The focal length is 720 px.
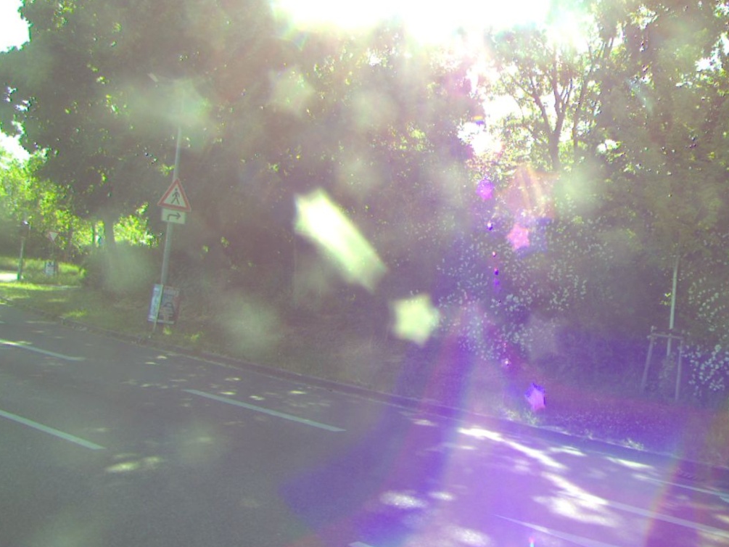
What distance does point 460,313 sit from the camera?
1559 centimetres

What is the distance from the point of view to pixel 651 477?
813 cm

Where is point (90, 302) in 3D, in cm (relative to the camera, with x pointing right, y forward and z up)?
(-884, 2571, -101)

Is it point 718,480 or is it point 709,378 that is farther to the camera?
point 709,378

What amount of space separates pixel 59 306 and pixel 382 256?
10328mm

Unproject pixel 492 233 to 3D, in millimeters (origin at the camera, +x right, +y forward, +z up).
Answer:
(3128, 17357, 941)

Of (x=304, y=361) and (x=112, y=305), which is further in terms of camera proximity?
(x=112, y=305)

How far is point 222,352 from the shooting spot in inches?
622

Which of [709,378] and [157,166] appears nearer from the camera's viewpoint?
[709,378]

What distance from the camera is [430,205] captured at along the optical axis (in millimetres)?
19116

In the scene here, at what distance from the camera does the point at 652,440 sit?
9.69 metres

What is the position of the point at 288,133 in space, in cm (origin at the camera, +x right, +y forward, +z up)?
(-152, 1591, 282)

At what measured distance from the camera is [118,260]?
28.3m

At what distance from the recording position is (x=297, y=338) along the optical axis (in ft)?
60.6

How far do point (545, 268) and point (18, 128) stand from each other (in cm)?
2057

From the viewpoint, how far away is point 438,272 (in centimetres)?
1762

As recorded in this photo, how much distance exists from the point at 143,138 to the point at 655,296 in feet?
46.7

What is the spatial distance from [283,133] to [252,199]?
409 centimetres

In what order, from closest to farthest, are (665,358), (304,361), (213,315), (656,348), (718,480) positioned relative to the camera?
(718,480)
(656,348)
(665,358)
(304,361)
(213,315)

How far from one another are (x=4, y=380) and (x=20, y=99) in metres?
16.8

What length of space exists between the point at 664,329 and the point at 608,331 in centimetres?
150

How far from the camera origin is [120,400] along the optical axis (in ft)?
30.4

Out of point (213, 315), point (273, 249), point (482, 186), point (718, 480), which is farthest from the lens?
point (273, 249)
